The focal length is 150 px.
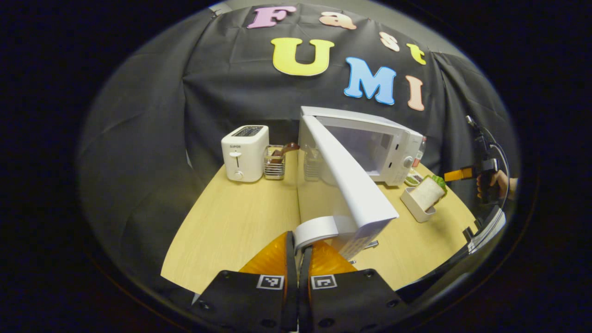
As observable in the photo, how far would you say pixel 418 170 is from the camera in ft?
2.188

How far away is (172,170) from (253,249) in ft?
2.081

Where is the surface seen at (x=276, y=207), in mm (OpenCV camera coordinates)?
(-58, 123, 414)

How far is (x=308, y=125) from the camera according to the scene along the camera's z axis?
0.913 feet

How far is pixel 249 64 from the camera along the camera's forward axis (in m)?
0.536

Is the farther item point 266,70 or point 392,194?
point 266,70

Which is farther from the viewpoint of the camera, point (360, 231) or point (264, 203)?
point (264, 203)

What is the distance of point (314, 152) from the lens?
20.9 cm

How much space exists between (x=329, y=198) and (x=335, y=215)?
23mm

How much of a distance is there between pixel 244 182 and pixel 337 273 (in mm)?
481

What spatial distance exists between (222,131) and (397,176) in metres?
0.870

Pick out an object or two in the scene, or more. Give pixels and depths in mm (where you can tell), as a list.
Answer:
- wire rack [274,162]
- microwave [370,143]: 596 mm

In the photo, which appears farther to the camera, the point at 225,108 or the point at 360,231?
the point at 225,108

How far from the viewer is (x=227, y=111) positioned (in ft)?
2.122

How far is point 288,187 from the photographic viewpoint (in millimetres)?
506

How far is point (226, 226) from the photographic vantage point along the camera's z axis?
320 mm

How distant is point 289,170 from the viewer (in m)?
0.604

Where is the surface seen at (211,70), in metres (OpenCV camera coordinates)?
(-0.441, -0.590, 0.500)
